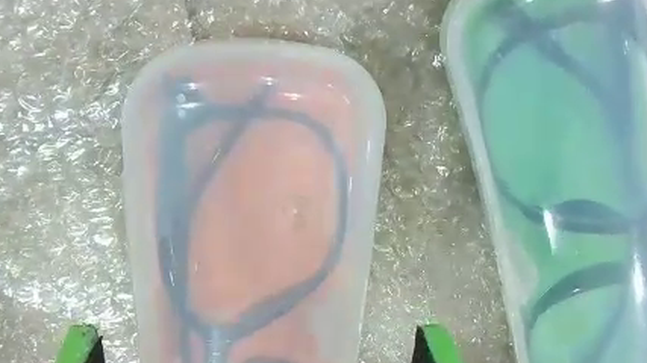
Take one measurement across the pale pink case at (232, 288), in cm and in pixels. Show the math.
Actual size ≈ 7.1 cm
Opposite edges: (134, 288), (365, 288)
Size in pixels = 365 - 134 = 231 px
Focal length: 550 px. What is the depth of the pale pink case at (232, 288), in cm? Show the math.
Depth = focal length · actual size / size in pixels = 550 · 7.1 / 231 = 16.9 cm
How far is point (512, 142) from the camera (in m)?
0.130
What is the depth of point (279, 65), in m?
0.134
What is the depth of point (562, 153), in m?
0.129
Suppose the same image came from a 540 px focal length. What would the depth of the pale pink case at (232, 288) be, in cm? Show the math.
Depth = focal length · actual size / size in pixels = 540 · 7.1 / 231 = 16.6 cm
